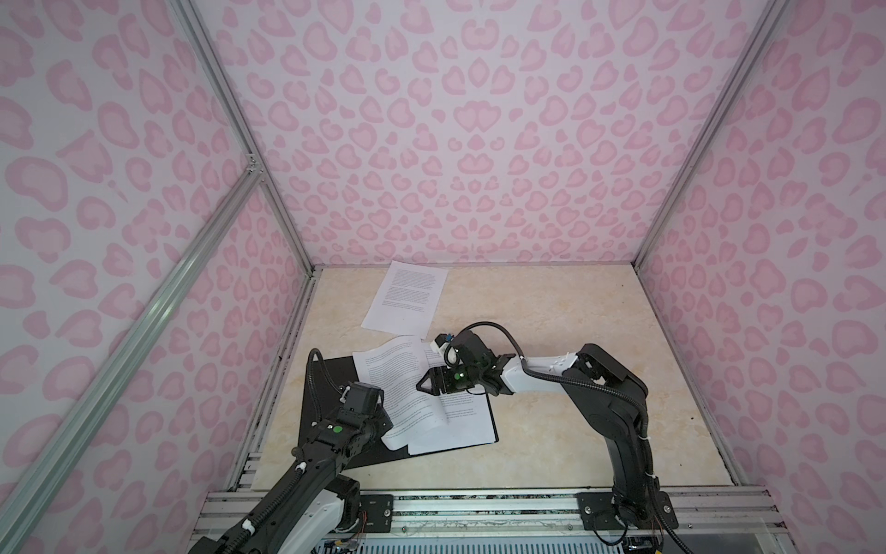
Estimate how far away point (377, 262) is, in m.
1.261
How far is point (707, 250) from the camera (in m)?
0.954
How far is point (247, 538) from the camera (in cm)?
42.9
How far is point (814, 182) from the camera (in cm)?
66.2
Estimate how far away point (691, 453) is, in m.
0.833
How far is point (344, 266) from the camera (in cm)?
125.9
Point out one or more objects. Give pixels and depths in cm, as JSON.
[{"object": "aluminium frame diagonal bar", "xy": [109, 384], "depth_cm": 52.5}, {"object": "aluminium base rail", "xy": [416, 513], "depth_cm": 76.3}]
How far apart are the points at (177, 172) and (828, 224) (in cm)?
127.4
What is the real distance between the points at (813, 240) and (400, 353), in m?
0.949
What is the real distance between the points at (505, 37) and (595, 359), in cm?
71.9
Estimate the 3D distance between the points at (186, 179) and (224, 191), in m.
0.117
